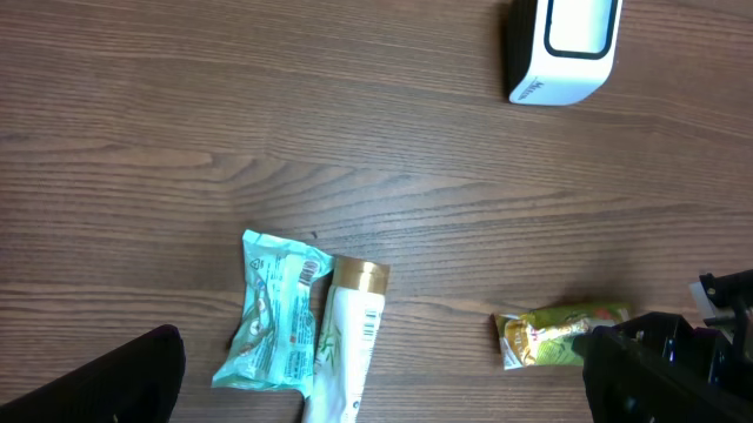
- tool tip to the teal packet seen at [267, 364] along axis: 5.8 inches
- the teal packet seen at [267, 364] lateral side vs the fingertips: Left
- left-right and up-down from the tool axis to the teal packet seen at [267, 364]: Left by 3.5 inches, then down by 6.7 inches
